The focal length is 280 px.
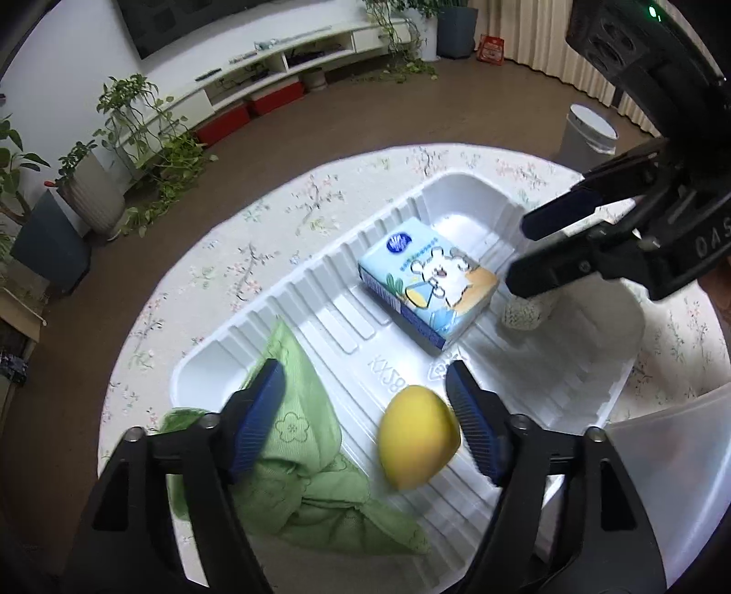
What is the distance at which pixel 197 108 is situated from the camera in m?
1.016

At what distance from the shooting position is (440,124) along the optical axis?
3.617 feet

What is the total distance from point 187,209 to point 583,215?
1333 mm

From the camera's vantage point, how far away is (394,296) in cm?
16.5

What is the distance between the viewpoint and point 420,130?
108.0cm

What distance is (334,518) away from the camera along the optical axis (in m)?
0.106

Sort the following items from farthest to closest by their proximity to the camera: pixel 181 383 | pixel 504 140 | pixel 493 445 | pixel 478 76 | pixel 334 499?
pixel 478 76, pixel 504 140, pixel 181 383, pixel 334 499, pixel 493 445

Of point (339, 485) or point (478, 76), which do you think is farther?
point (478, 76)

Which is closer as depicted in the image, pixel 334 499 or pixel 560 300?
pixel 334 499

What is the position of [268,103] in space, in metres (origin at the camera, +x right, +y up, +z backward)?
(-0.575, 1.141, -1.361)

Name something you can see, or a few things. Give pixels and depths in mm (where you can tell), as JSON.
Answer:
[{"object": "blue tissue pack", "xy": [427, 285], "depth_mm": 159}, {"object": "translucent plastic container", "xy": [676, 485]}, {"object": "yellow sponge", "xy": [418, 441]}, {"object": "white ribbed tray", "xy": [462, 196], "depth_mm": 208}, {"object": "crumpled green cloth", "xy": [302, 462], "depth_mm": 94}, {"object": "white bin", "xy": [590, 132]}]

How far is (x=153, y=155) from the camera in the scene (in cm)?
97.3

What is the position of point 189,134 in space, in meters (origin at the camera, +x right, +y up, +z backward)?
(-0.901, 0.814, -1.087)

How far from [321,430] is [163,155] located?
1506mm

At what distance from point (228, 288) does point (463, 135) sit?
1.205 meters

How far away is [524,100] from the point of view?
122.4 centimetres

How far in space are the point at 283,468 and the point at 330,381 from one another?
78mm

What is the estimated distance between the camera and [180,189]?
1127 millimetres
